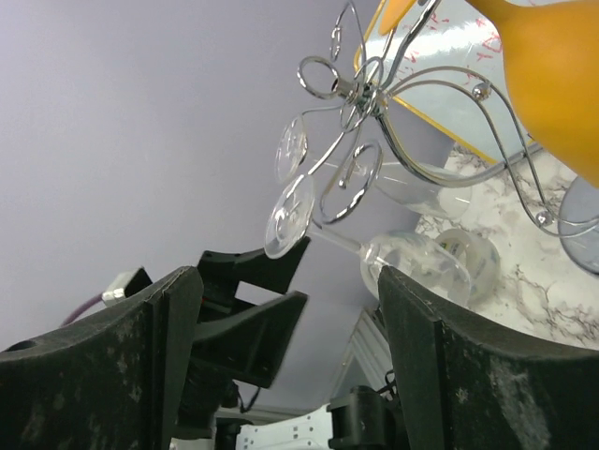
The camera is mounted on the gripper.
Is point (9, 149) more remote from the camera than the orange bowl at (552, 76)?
yes
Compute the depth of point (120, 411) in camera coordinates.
about 3.3 in
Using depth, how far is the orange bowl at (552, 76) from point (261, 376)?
about 10.8 in
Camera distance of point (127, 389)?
about 3.4 in
